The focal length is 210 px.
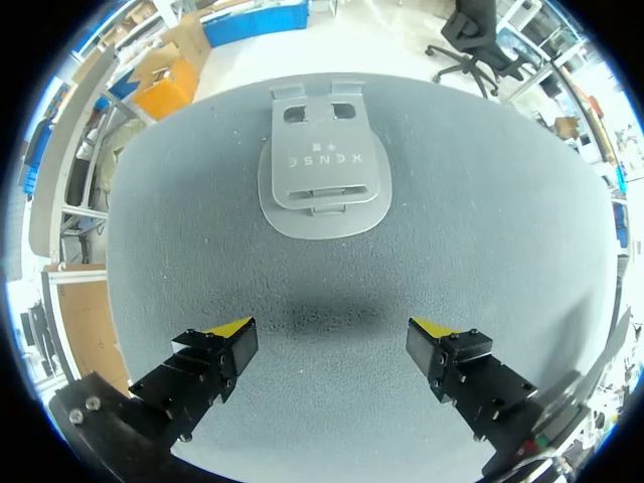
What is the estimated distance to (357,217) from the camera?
0.13 meters

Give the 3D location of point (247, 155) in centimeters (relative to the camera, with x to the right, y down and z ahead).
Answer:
(-5.9, -6.5, 13.0)

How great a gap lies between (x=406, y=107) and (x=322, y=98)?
7.2 cm

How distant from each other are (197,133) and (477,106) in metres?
0.26

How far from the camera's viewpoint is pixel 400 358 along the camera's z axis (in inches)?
5.01

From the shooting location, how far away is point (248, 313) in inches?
4.96

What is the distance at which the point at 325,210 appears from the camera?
0.12m

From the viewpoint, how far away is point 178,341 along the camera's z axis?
63mm

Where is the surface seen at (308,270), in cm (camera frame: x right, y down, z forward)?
(-1.4, 1.3, 12.8)

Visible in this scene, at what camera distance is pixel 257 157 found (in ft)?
0.43

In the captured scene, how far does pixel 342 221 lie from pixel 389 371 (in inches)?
4.25

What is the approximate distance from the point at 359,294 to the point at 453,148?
13.5 cm

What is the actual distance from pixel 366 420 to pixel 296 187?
0.17 m

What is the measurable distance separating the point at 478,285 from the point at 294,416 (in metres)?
0.17

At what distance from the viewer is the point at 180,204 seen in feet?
0.42

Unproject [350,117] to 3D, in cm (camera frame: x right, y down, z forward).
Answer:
(1.2, -8.4, 11.6)

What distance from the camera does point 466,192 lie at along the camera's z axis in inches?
5.28

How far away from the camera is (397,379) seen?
12.7 cm
